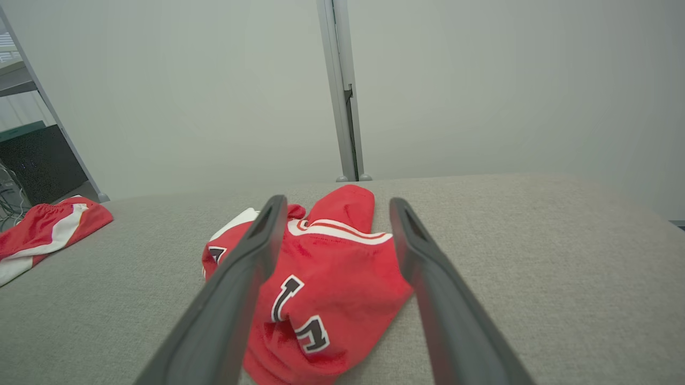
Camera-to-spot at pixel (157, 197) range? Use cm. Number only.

55.8

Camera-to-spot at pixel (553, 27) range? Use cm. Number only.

53.0

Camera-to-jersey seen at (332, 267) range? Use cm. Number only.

17.6

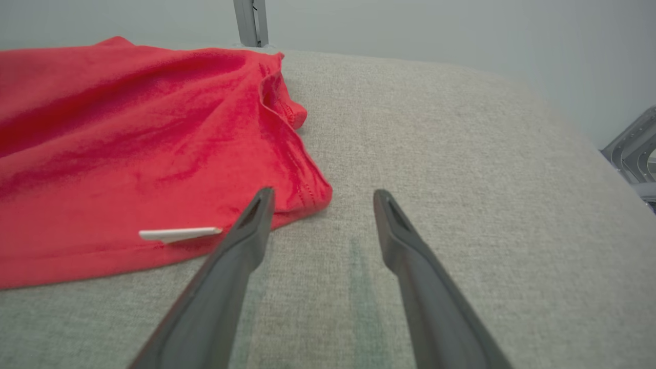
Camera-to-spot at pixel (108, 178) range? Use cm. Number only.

13.6

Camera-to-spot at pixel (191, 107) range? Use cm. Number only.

16.2

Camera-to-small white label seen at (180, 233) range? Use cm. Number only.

10.9

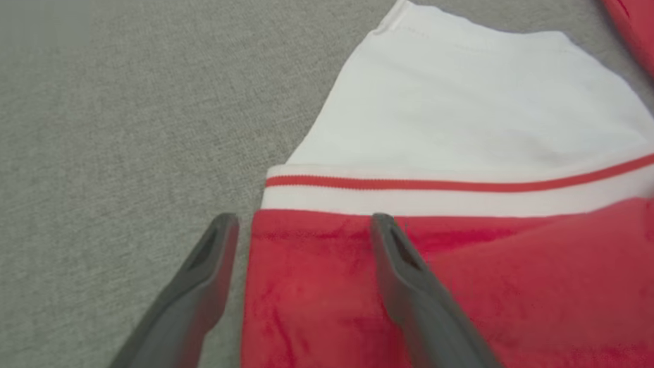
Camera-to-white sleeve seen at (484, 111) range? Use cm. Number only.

14.0

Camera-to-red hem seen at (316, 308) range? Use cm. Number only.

9.8

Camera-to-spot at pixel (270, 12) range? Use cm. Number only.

19.1

